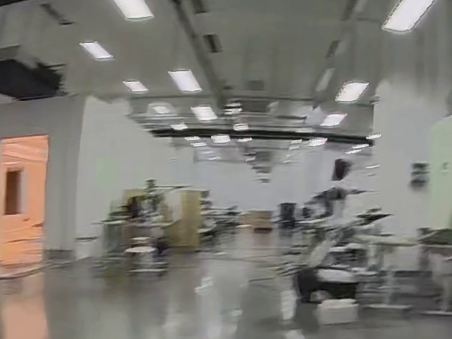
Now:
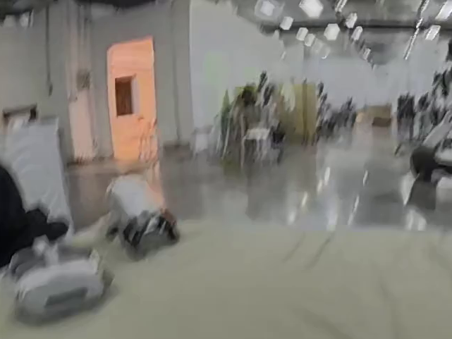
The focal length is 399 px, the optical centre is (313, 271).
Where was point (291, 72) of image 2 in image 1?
[178, 177]
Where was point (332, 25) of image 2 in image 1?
[222, 132]
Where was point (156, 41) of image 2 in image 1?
[50, 138]
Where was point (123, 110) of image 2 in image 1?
[9, 207]
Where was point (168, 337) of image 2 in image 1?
out of view
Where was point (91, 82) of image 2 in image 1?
out of view
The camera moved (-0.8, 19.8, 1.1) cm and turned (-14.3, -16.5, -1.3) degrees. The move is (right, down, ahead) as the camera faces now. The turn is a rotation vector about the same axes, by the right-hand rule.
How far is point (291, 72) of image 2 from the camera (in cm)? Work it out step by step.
In image 1: (178, 177)
Lens distortion: too large to triangulate
Estimated depth ~ 681.3 cm
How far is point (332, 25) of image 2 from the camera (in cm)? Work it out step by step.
In image 1: (222, 132)
Lens distortion: too large to triangulate
Estimated depth ~ 645.2 cm
